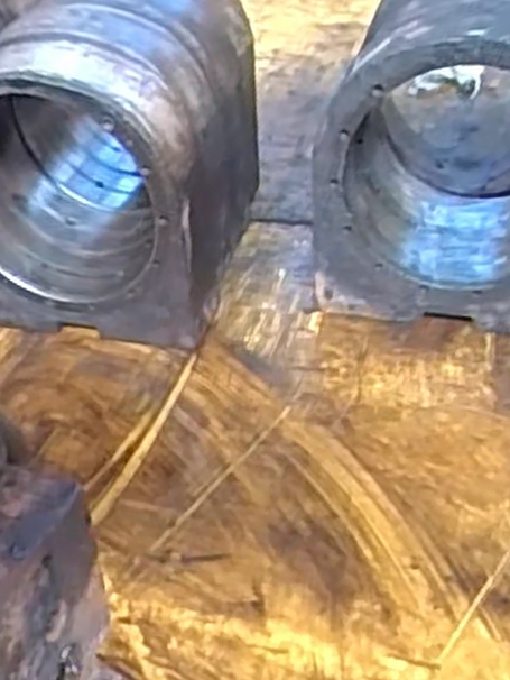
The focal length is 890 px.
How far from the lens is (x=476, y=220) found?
91.5 centimetres

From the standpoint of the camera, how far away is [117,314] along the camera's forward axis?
847mm

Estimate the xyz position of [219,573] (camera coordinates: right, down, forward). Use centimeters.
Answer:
(-2.6, 17.2, 64.2)

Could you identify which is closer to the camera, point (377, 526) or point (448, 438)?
point (377, 526)

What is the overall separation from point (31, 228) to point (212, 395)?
0.882 feet

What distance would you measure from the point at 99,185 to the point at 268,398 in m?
0.356

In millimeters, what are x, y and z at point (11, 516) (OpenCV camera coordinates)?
(-105, 76, 372)

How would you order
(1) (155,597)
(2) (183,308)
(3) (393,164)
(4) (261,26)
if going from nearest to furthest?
(1) (155,597) < (2) (183,308) < (3) (393,164) < (4) (261,26)

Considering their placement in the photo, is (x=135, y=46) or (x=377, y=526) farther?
(x=135, y=46)

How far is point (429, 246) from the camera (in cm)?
87.9

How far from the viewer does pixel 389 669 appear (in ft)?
1.882

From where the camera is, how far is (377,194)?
0.873 metres

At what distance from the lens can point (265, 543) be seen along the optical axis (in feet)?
2.176

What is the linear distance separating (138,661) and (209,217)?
0.435m

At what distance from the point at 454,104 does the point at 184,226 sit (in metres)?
0.581

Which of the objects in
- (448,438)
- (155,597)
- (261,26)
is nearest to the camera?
(155,597)

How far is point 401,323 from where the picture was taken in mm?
861

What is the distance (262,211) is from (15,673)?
749 mm

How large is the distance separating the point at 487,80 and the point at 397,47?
0.523 meters

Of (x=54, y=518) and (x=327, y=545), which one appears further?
(x=327, y=545)

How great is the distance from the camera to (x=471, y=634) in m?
0.595

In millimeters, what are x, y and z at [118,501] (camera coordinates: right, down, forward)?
(-110, 130, 705)

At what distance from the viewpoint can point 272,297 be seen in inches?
35.99
